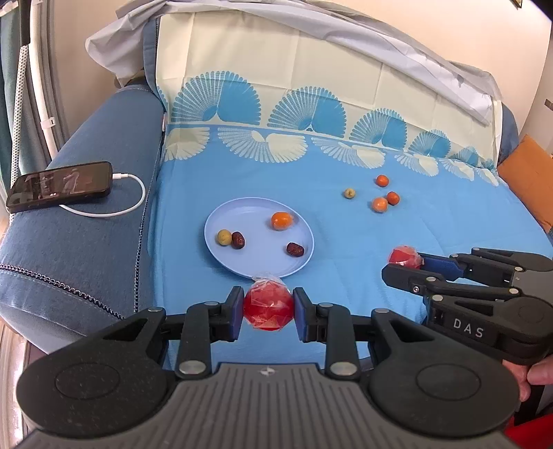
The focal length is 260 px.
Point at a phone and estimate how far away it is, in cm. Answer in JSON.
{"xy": [85, 181], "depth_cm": 26.8}
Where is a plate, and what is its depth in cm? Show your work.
Location: (263, 253)
Opposite edges: (204, 237), (313, 237)
Apparent size = 313 − 204 = 109 px
Actual size ≈ 19.9 cm
Depth = focal length × actual size / apparent size = 260 × 19.9 / 109 = 47.5 cm
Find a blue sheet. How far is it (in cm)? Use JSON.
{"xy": [444, 214], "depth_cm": 65.9}
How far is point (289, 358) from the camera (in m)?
0.334
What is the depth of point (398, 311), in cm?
40.9
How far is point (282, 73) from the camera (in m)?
0.663
